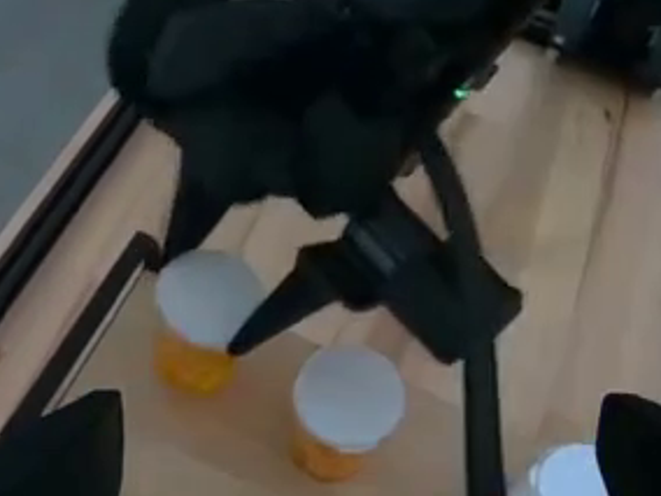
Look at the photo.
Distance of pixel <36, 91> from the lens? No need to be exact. 1769 mm
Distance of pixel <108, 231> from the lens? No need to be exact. 579 mm
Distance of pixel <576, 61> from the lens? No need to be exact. 763 mm
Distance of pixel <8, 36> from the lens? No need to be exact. 1857 mm
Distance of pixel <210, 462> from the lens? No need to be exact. 348 mm
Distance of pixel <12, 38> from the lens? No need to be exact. 1855 mm
